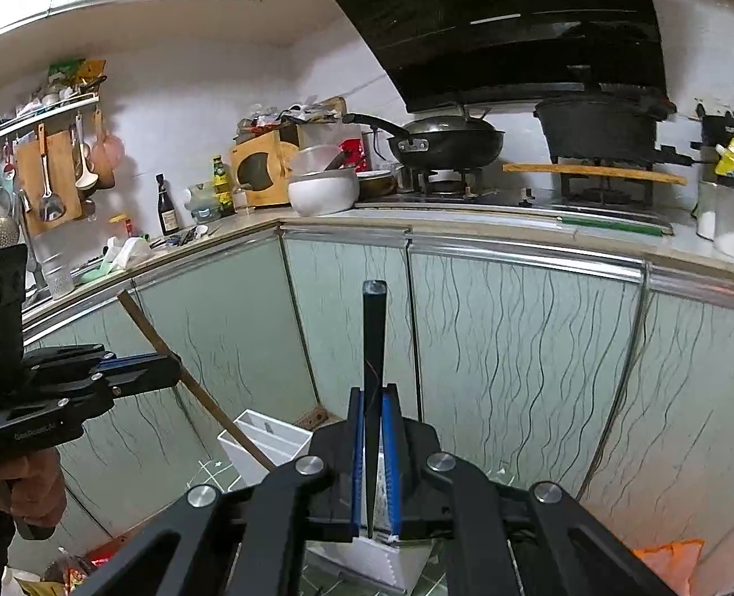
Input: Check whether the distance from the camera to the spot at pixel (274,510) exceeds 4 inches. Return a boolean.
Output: False
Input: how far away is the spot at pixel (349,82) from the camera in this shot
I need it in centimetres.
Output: 129.4 centimetres
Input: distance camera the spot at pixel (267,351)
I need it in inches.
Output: 40.2 inches
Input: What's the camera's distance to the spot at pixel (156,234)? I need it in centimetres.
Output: 117.8 centimetres
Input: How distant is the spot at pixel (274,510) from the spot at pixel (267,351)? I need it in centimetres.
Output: 100.8 centimetres
